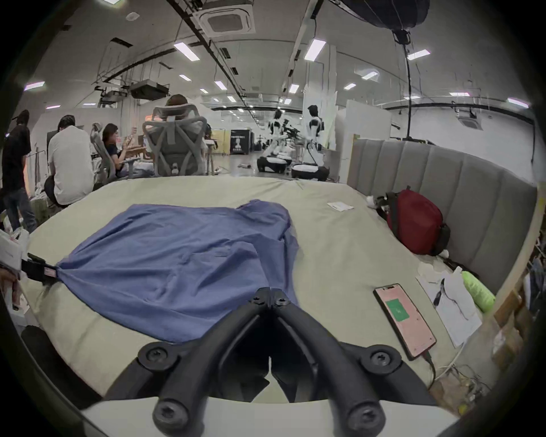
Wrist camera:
From the look of it, the surface at (209, 143) is 1.4 m from the camera.
A string stretched from the surface at (226, 278) to the surface at (306, 129) would measure 3.0 m.
From the surface at (321, 169) to the surface at (300, 313) it is 3.0 m.
Checking the surface at (226, 278) against the surface at (306, 129), the farther from the camera turns out to be the surface at (306, 129).
Measured from the camera, the surface at (321, 169) is 2.8 m away.
In camera coordinates, the surface at (233, 228) has a depth of 0.4 m.
From where the picture was taken, the surface at (336, 150) is about 3.1 m away.
Measured point to point, the surface at (336, 150) and the surface at (233, 228) are 3.4 m apart.
